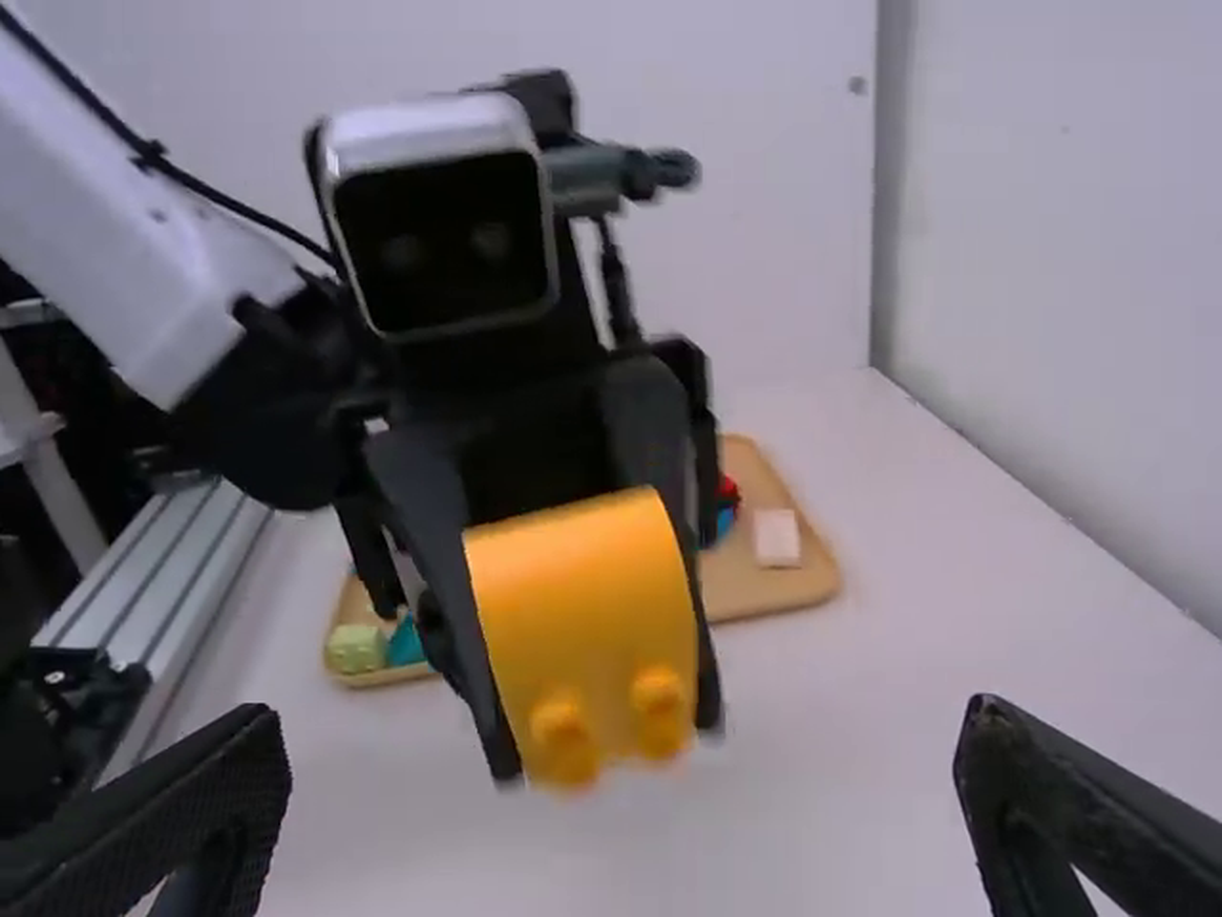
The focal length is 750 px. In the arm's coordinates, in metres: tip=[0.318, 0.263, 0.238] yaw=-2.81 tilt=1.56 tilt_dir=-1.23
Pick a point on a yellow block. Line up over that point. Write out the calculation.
Yellow block: at (587, 616)
Spot straight below the gripper: below the image
Error right in the image ≈ -0.005 m
Error up in the image ≈ 0.025 m
Image right, in the arm's axes = (cos(yaw), sin(yaw)) = (cos(-2.81), sin(-2.81)) = (-0.946, -0.326)
Image up, in the arm's axes = (-sin(yaw), cos(yaw)) = (0.326, -0.946)
Move = error right × image right + error up × image up = -0.005 × (-0.946, -0.326) + 0.025 × (0.326, -0.946) = (0.013, -0.022) m
Target = tip + move = (0.318, 0.263) + (0.013, -0.022) = (0.331, 0.241) m
Length of the move = √(0.013² + (-0.022)²) = 0.026 m
Lined up already (within 0.02 m)? 0.026 ≥ 0.02, so no
